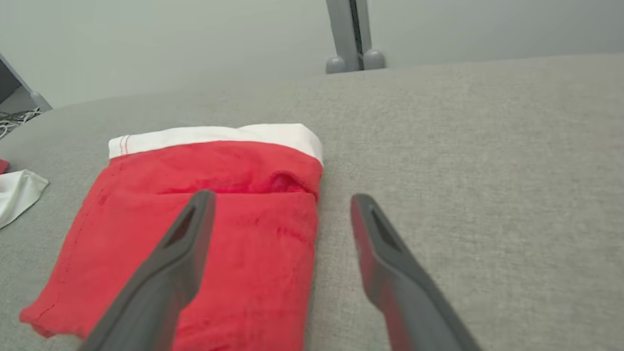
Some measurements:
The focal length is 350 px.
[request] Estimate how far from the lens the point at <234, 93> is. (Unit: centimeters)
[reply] 39.7
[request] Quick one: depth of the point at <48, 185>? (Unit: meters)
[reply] 0.334
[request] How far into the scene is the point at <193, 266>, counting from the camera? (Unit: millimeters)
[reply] 81
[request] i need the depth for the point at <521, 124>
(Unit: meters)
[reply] 0.244
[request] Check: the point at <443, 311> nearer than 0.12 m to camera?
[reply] yep
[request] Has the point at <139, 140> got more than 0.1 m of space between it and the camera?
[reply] yep
